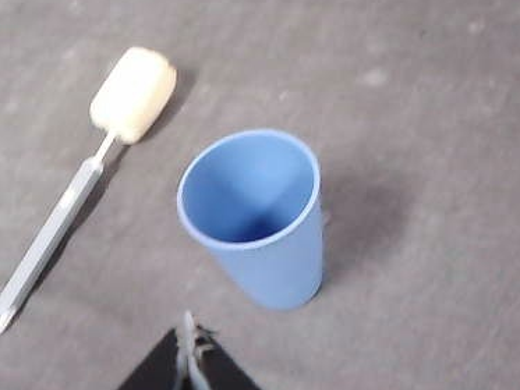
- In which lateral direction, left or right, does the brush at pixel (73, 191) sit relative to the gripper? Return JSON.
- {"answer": "left"}
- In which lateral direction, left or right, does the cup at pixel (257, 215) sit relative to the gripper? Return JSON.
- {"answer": "right"}
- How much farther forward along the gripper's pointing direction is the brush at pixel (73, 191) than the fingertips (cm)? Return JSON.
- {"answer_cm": 38.5}
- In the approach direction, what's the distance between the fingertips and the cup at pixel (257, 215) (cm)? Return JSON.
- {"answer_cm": 28.8}
